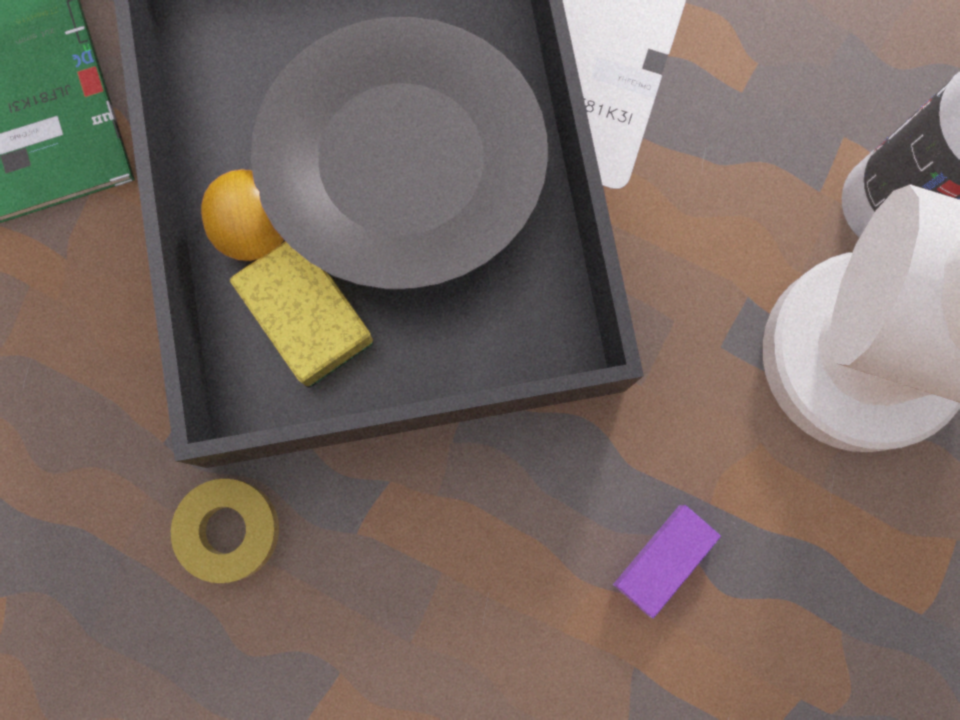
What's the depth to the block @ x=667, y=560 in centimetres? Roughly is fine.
Its depth is about 65 centimetres.
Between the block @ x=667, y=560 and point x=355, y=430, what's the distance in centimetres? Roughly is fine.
I'd say 23 centimetres.
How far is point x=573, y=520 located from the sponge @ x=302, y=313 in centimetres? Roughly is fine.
24 centimetres or so.
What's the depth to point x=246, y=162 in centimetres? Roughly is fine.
Approximately 71 centimetres.
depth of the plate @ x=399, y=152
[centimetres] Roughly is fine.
Maybe 67 centimetres.
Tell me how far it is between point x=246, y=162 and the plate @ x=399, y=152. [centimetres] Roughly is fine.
12 centimetres
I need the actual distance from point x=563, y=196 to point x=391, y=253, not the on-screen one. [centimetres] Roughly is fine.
I'd say 15 centimetres.
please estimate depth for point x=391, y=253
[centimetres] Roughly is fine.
It's about 65 centimetres away.
